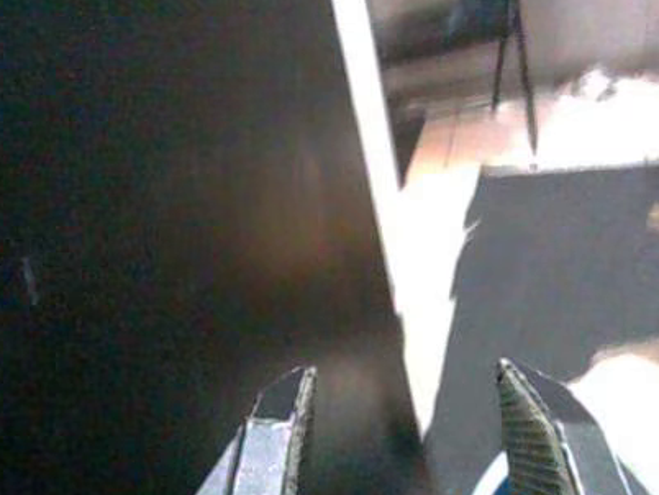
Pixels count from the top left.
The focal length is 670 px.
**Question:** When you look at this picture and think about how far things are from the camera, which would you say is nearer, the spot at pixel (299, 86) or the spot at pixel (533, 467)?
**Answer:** the spot at pixel (533, 467)

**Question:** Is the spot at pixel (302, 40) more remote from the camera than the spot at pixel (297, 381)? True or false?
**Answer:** true

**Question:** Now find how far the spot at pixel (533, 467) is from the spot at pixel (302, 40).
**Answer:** 0.264 m

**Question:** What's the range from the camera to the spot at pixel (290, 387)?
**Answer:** 0.097 m

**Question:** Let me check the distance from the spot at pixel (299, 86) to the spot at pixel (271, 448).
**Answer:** 0.254 m

